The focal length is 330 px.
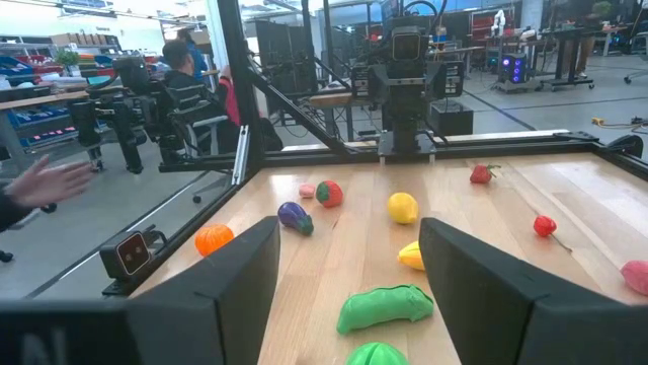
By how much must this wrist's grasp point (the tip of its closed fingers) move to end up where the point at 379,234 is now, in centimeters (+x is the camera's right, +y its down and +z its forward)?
(6.9, 5.8, 35.4)

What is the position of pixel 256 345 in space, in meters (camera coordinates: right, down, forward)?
(-0.016, 0.040, 0.079)

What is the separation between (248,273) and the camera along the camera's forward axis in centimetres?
6.9

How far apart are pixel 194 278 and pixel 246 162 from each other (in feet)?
2.387

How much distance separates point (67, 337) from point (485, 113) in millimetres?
4478

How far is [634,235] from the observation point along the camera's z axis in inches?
15.46

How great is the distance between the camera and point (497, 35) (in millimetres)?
4603

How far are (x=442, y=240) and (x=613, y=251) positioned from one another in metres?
0.412

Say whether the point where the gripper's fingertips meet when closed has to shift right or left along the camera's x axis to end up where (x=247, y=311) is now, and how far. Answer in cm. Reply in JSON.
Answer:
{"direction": "left", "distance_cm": 2.7}

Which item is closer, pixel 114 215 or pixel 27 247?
pixel 27 247

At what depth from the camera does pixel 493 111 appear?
4.016m

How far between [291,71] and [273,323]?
211.3 cm

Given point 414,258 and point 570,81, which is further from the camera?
point 570,81

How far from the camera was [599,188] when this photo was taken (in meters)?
0.514

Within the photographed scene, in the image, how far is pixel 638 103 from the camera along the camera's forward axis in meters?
3.519

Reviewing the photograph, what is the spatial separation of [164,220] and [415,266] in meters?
2.528

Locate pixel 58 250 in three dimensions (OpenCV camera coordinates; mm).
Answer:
(-1830, 489, 2251)

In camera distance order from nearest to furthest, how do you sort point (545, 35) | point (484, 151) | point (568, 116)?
point (484, 151) → point (568, 116) → point (545, 35)

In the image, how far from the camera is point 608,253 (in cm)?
36.7

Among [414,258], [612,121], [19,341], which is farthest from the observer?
[612,121]

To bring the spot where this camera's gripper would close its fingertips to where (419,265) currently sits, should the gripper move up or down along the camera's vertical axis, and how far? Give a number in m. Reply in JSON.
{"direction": "down", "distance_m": 0.076}

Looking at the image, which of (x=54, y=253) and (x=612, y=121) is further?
(x=612, y=121)

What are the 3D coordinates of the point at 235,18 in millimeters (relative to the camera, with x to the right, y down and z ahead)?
(-184, -342, 693)

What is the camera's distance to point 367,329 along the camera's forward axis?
30.8 cm

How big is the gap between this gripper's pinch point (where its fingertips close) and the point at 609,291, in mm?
350

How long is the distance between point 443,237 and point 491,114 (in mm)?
4334

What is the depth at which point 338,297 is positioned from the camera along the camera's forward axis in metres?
0.353
